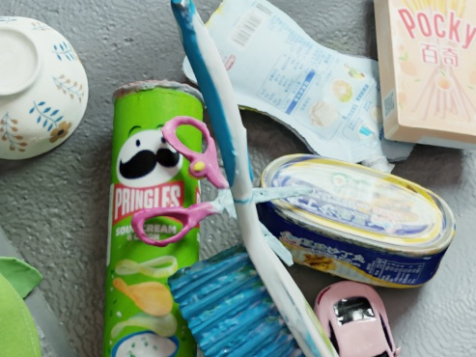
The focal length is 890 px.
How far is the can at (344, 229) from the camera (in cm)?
66.0
